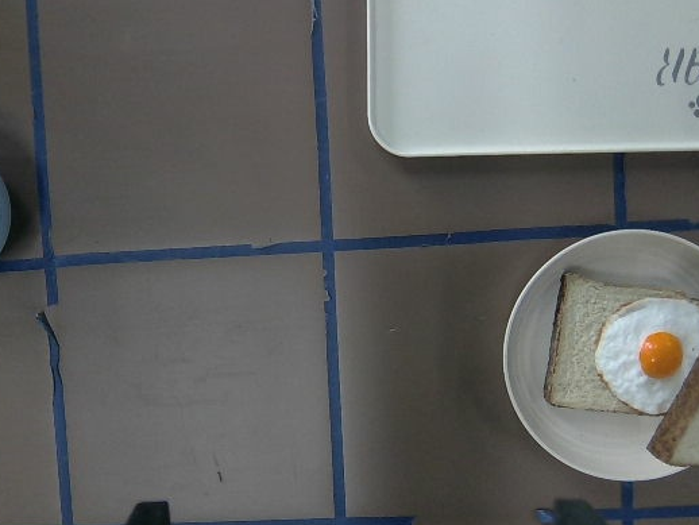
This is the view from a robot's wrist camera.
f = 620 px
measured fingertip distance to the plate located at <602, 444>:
16.8 inches.
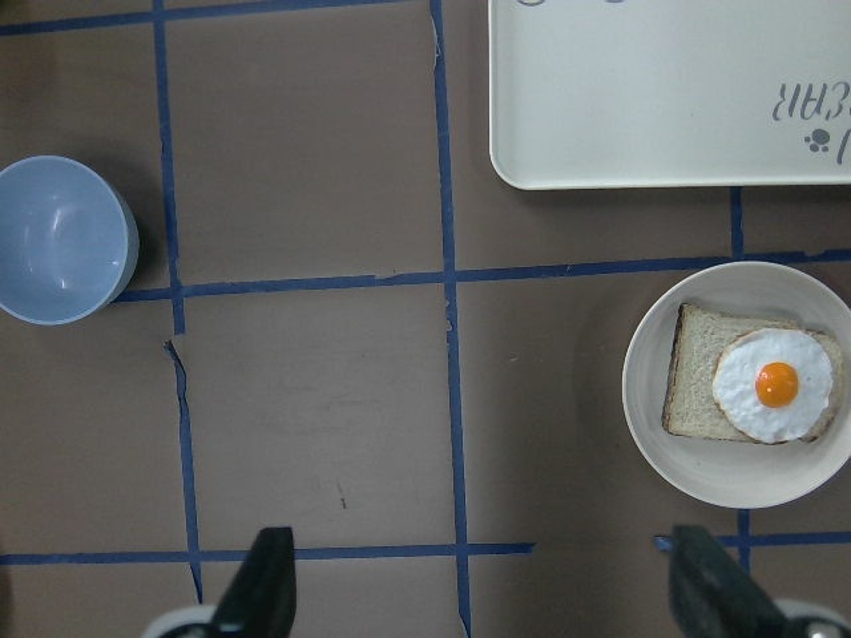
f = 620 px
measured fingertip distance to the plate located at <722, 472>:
16.9 inches.
